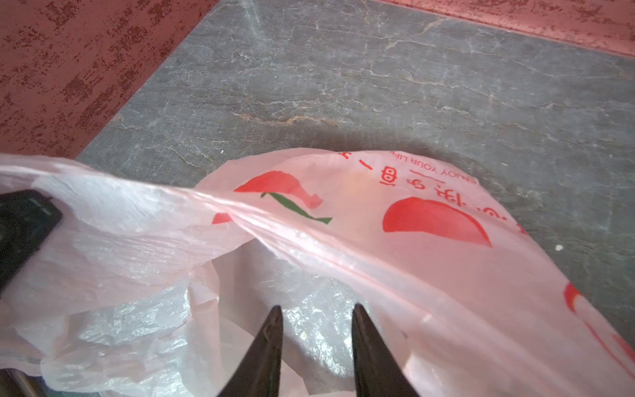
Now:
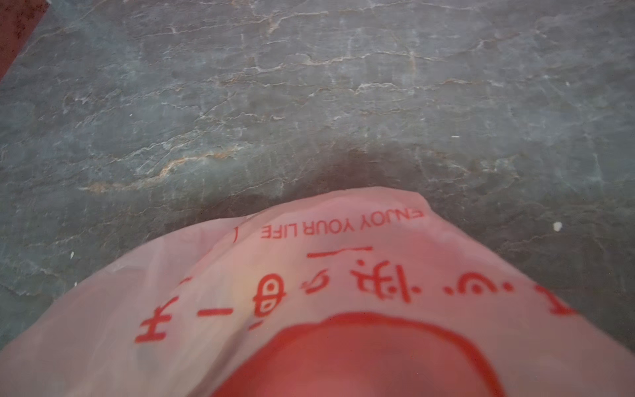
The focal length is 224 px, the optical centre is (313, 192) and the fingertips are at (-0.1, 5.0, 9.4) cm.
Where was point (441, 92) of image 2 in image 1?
[504, 130]
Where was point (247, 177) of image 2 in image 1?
[345, 142]
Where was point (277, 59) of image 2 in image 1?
[387, 69]
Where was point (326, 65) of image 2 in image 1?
[422, 84]
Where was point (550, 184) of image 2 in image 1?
[565, 219]
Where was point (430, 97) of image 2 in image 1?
[494, 131]
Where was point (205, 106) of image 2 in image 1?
[327, 86]
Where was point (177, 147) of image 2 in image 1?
[301, 107]
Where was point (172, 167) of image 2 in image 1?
[296, 119]
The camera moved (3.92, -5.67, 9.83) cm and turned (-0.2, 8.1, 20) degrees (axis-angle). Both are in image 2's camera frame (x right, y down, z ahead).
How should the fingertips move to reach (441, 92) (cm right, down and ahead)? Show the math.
Match in image 1: (504, 130)
Lens distortion: small, but non-square pixels can throw off triangulation
Estimated depth: about 21.7 cm
Right of the camera: about 12.4 cm
Down from the camera: about -9.2 cm
From the fingertips = (right, down, depth) - fingertips = (12.4, -9.2, 21.7) - (-0.1, 5.0, 9.4) = (12.5, -14.2, 12.3) cm
Between the fingers? no
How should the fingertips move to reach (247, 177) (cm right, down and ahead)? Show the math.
Match in image 1: (345, 142)
Lens distortion: small
With the camera's turn undone = (345, 142) rotated by (0.2, -8.1, -20) degrees = (295, 139)
Shift in x = 295 - 247 = 48 px
Pixels from centre = 295 - 313 = -18 px
Depth = (focal length * move right - pixels from centre * move ahead) / shift = (224 * 3.92 - (-18) * 9.83) / 48 = (878.08 - (-176.94)) / 48 = 1055.02 / 48 = 22.0 cm
Right of the camera = (x - centre x) * depth / focal length = (247 - 313) * 22.0 / 224 = -6.5 cm
Down from the camera = (y - centre y) * depth / focal length = (177 - 192) * 22.0 / 224 = -1.5 cm
From the fingertips = (right, down, depth) - fingertips = (-6.5, -1.5, 22.0) - (-0.1, 5.0, 9.4) = (-6.4, -6.5, 12.6) cm
Between the fingers? no
